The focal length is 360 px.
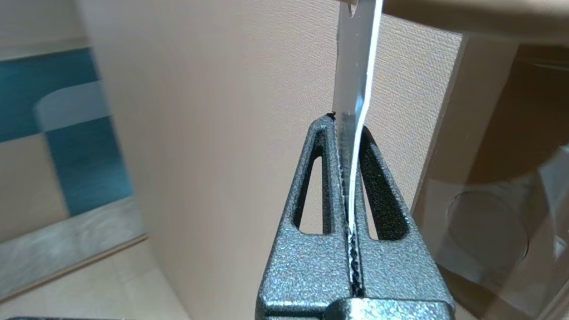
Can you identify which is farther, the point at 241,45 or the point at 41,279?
the point at 41,279

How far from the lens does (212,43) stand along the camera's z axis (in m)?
0.329

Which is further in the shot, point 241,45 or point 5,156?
point 5,156

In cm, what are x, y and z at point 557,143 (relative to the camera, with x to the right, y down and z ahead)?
(9.5, -0.6, 11.9)

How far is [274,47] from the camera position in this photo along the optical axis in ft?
0.819

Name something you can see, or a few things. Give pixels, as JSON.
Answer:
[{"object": "sign", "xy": [357, 73]}]

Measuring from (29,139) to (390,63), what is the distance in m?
2.120

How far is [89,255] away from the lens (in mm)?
1262

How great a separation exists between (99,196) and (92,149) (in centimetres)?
35.7

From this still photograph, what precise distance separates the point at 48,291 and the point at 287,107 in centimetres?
124.9

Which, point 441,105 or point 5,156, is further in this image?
point 5,156

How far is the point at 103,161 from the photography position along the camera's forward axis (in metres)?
1.683

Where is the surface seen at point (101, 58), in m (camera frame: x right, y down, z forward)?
(-0.404, -0.225, 0.803)

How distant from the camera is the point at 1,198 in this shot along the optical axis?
1.505 m

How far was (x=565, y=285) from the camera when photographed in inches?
5.35

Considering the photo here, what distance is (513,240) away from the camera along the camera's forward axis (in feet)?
0.477

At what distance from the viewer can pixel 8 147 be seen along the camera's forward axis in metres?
1.785

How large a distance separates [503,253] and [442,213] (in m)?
0.030
